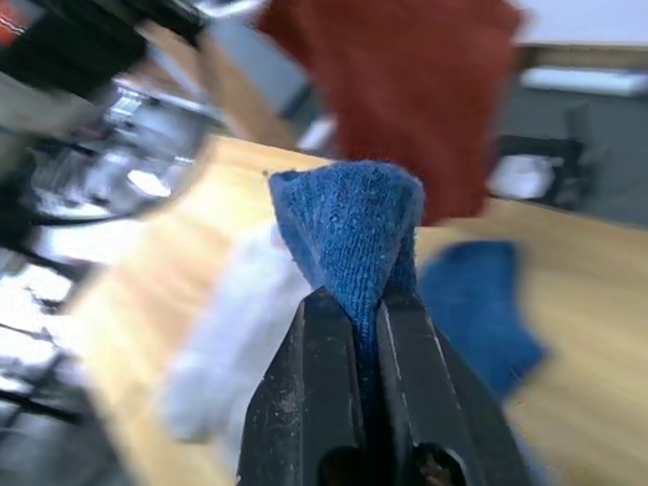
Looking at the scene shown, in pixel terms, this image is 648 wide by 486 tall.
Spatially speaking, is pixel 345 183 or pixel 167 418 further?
pixel 167 418

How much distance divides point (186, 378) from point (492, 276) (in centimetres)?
22.4

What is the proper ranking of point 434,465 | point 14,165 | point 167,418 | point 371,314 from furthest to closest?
point 167,418 > point 14,165 > point 371,314 > point 434,465

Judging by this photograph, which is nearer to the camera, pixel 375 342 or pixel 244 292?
pixel 375 342

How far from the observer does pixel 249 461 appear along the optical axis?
5.8cm

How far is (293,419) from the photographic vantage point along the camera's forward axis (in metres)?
0.060

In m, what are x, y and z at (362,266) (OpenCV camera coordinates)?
(0.007, 0.004, 0.087)

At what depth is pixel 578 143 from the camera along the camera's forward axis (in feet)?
3.129

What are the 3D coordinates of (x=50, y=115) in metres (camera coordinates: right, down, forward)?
(-0.102, -0.047, 0.176)

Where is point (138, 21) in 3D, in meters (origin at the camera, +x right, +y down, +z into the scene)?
(-0.067, -0.080, 0.171)

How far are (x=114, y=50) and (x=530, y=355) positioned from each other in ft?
0.738

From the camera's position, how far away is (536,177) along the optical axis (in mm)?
942

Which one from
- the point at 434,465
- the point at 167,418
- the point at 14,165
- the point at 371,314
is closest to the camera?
the point at 434,465

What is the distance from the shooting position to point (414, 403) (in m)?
0.061

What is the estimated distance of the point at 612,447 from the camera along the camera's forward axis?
196mm

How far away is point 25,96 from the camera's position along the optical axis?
16.5cm

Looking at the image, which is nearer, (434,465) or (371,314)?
(434,465)

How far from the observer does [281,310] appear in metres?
0.337

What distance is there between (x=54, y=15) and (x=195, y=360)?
25.7 cm

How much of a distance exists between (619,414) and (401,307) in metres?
0.176

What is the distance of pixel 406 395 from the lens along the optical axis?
0.201 feet

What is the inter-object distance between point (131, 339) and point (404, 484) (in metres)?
0.440

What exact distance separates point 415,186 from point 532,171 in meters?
0.947
